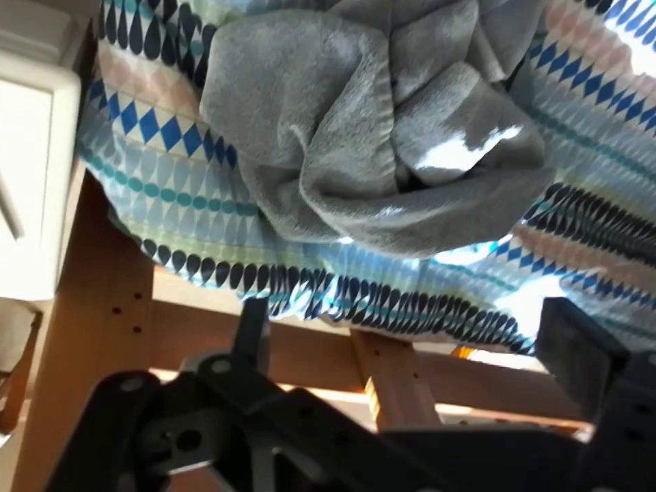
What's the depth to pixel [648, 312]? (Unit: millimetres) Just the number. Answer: 964
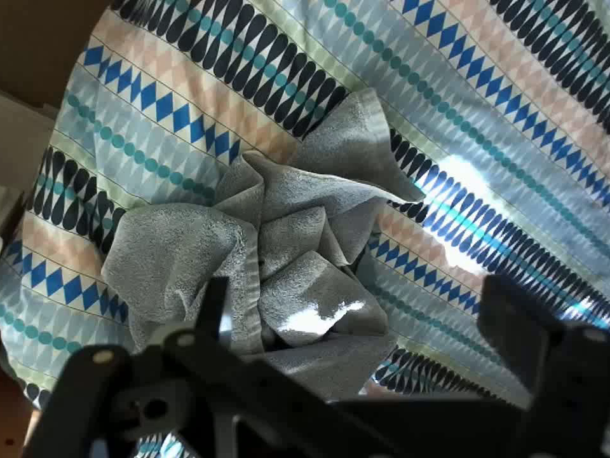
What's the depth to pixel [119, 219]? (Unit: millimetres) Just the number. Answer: 572
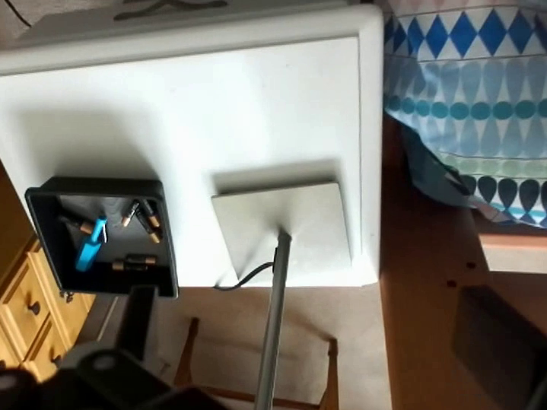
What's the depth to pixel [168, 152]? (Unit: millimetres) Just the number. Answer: 663
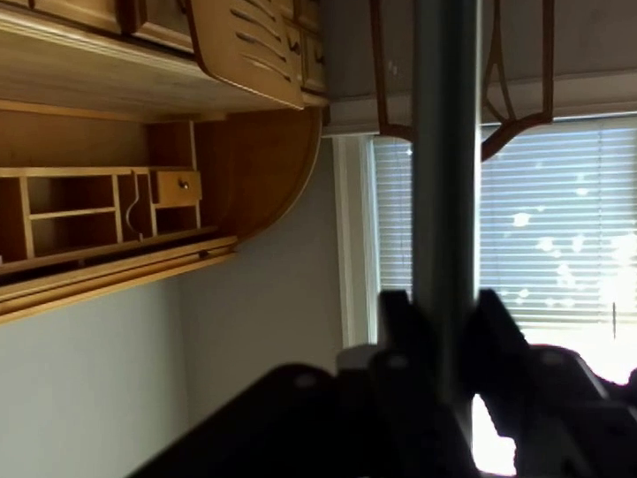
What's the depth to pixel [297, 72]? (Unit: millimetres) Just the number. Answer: 1471
